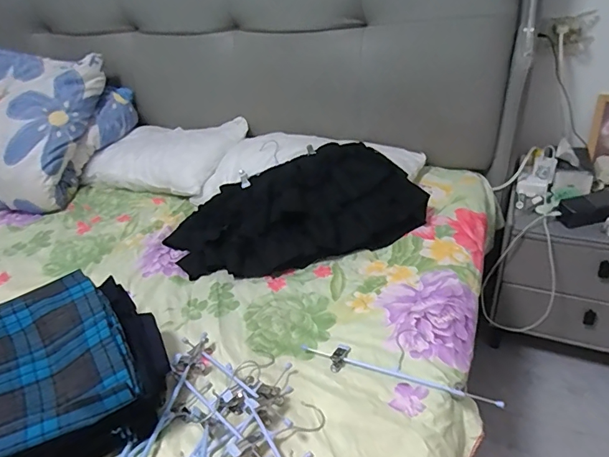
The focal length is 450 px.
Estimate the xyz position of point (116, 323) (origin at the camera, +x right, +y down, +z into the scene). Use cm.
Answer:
(-27.2, 13.7, 64.9)

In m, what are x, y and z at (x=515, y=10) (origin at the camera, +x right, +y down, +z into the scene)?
(0.453, -0.467, 0.962)

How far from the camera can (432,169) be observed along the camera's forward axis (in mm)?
1153

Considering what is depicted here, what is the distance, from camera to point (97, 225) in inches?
44.21

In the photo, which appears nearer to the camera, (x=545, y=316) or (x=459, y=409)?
(x=459, y=409)

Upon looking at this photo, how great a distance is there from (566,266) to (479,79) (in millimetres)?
473

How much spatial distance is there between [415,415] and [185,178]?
2.631ft

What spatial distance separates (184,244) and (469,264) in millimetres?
610

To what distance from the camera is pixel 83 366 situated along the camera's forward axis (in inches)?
23.98

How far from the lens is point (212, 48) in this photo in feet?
4.059

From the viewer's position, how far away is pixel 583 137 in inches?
45.80

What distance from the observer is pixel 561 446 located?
39.23 inches

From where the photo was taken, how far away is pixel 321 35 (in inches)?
43.92

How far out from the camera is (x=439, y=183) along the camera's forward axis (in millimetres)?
1108

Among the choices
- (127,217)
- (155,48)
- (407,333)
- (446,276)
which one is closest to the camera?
(407,333)

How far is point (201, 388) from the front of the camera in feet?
2.263

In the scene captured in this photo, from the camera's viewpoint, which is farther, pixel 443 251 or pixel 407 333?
pixel 443 251

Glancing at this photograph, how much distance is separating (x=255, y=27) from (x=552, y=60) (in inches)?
29.54

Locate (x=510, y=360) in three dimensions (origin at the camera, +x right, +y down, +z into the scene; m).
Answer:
(0.551, 0.353, 1.200)

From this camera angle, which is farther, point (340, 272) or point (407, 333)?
point (340, 272)

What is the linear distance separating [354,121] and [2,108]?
952 mm

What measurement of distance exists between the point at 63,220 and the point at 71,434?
0.732 meters

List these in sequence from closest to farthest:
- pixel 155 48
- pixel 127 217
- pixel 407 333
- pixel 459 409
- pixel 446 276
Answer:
pixel 459 409 < pixel 407 333 < pixel 446 276 < pixel 127 217 < pixel 155 48
